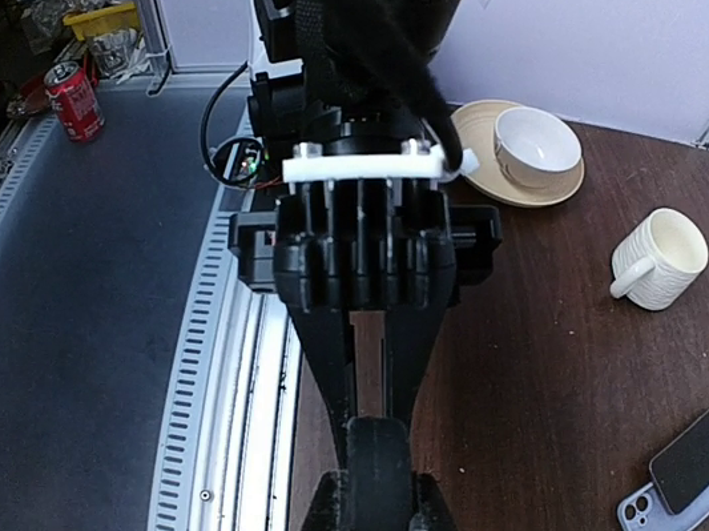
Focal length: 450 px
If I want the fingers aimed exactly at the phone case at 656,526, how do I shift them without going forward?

28.3 centimetres to the right and 30.3 centimetres down.

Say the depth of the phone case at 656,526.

34.2 centimetres.

